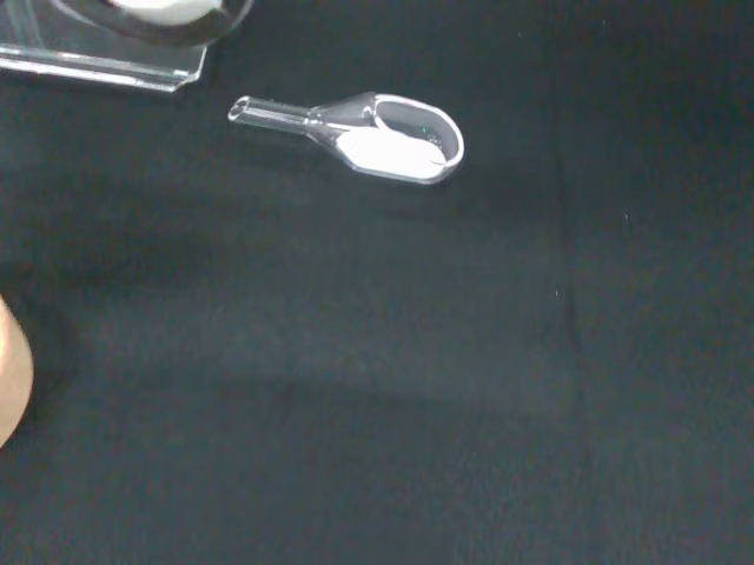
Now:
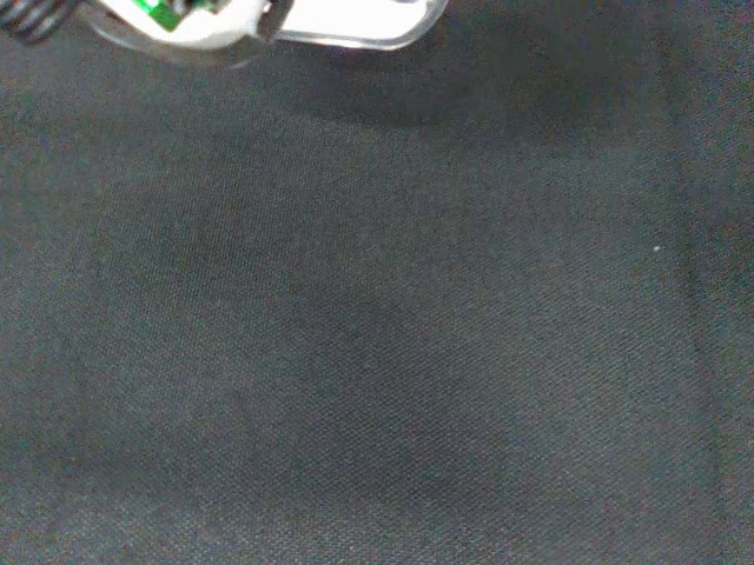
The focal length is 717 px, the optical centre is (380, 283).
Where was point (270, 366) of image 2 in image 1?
[373, 330]
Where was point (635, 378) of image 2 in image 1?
[545, 347]
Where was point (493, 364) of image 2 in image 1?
[480, 336]
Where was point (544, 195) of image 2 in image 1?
[504, 258]
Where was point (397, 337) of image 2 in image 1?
[434, 320]
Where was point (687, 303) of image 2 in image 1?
[570, 314]
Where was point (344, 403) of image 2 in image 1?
[410, 349]
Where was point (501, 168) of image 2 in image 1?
[483, 242]
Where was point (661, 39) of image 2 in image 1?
[562, 183]
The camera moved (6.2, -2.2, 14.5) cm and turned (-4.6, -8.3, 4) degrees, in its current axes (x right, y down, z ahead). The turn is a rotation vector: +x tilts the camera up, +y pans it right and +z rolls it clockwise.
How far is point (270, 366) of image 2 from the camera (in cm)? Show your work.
In image 1: (373, 330)
Lens distortion: small
Corrected for the turn = (373, 330) rotated by (4.6, 8.3, -4) degrees = (479, 269)
Shift in x = 479 - 270 = 209 px
Pixels from centre = 479 - 380 = 99 px
Depth = (focal length * move right - pixels from centre * move ahead) / shift = (717 * 6.2 - 99 * 14.5) / 209 = (4445.4 - 1435.5) / 209 = 3009.9 / 209 = 14.4 cm
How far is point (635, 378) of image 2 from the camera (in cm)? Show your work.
In image 1: (545, 347)
Lens distortion: small
Corrected for the turn = (545, 347) rotated by (4.6, 8.3, -4) degrees = (660, 275)
Shift in y = 275 - 378 = -103 px
Pixels from centre = 275 - 283 = -8 px
Depth = (focal length * move down - pixels from centre * move ahead) / shift = (717 * (-2.2) - (-8) * 14.5) / (-103) = (-1577.4 - (-116)) / (-103) = -1461.4 / (-103) = 14.2 cm
